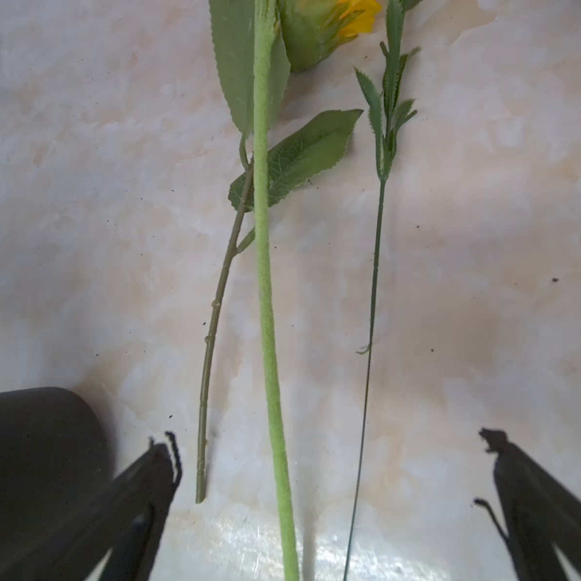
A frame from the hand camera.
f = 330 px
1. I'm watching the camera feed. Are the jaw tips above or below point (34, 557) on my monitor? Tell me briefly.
The jaw tips appear above point (34, 557) in the camera image.
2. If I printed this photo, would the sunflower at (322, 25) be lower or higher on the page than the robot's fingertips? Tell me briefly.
The sunflower at (322, 25) is higher in the photo.
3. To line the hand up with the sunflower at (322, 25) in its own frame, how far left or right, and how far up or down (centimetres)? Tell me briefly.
Go 0.8 cm to the left and 12.6 cm up.
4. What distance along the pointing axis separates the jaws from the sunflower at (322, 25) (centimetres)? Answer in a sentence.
Measured along the approach axis, the fingertips are short of the sunflower at (322, 25) by 16.2 cm.
